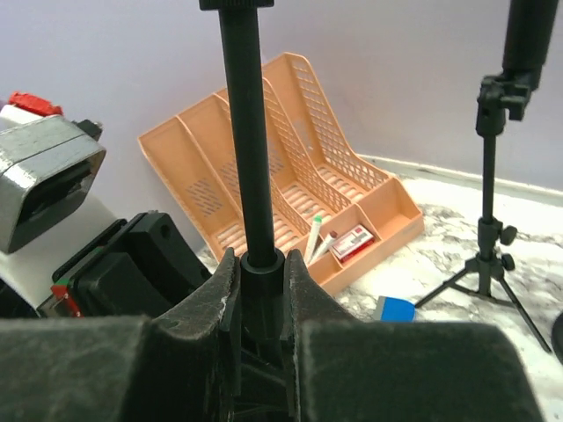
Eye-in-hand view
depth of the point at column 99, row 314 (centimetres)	13.9
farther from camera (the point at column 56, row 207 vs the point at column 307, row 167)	point at column 307, row 167
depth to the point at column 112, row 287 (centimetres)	14.0
